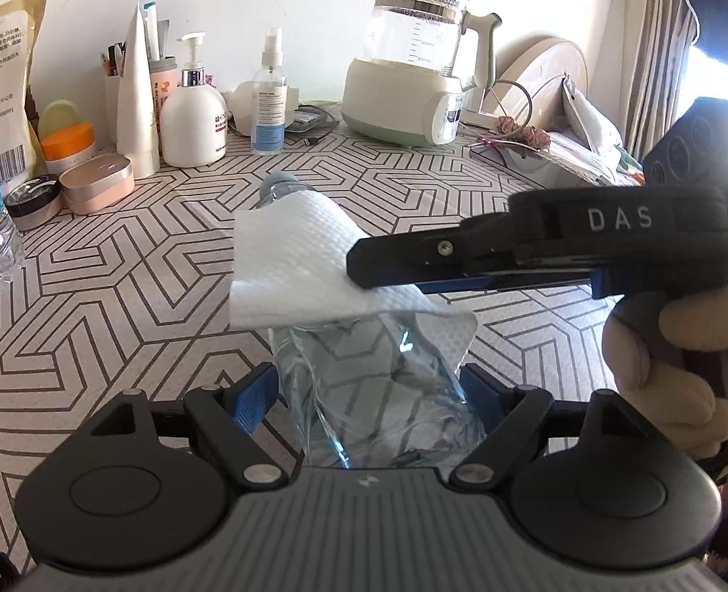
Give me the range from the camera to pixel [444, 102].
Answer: 39.9 cm
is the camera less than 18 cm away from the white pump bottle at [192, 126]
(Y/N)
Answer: N
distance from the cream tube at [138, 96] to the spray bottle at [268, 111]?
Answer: 14.2 cm
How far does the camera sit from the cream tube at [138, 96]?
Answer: 25.8 cm
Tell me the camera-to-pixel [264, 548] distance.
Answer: 4.3 cm
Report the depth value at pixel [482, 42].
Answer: 38.4 cm
